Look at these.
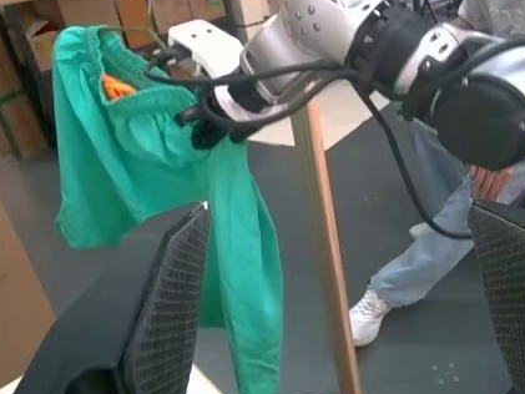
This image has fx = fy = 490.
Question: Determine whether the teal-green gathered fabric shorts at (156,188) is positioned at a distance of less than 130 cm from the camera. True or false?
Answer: true

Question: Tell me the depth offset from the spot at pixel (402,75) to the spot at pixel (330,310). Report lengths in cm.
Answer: 49.5 cm

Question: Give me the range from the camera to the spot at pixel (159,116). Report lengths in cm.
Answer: 53.7 cm

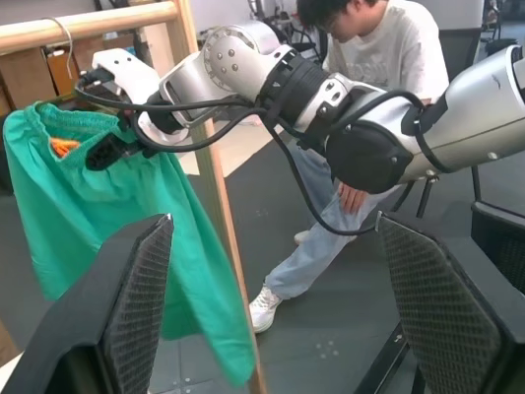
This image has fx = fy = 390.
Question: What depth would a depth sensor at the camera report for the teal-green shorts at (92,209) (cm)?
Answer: 48.5 cm

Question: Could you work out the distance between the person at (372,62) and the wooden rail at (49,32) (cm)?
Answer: 100.9 cm

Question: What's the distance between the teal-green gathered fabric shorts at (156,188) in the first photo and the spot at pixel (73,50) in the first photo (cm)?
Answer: 17.8 cm

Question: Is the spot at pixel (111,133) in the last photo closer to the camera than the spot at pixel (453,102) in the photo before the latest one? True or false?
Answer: false

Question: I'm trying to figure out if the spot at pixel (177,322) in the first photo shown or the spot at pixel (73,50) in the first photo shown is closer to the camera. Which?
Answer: the spot at pixel (177,322) in the first photo shown

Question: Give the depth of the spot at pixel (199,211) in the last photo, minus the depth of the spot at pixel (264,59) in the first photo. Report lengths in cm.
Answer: 10.6 cm

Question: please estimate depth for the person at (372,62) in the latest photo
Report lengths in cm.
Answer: 120.2 cm

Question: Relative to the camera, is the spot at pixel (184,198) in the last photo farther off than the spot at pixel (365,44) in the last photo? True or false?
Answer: false

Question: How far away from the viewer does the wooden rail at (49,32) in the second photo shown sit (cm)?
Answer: 40.4 cm

